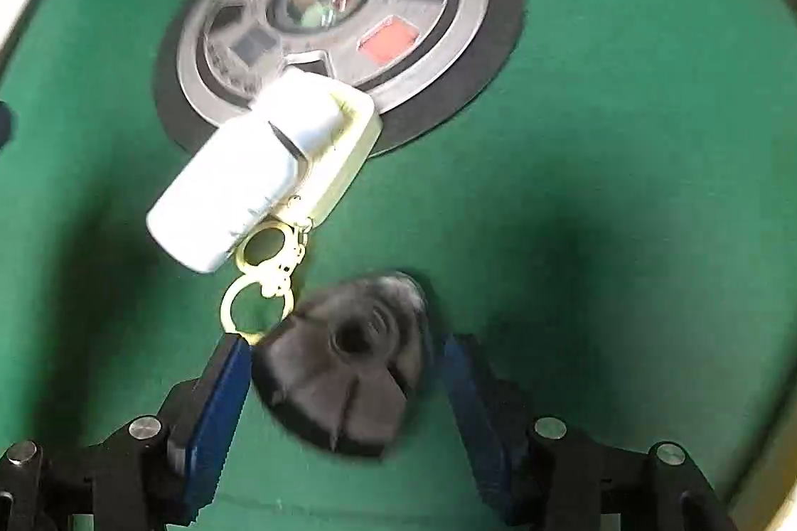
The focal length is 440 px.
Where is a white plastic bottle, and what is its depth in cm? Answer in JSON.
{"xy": [254, 159], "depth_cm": 16.0}
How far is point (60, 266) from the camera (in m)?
0.25
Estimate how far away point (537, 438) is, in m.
0.07
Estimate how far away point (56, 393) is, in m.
0.22
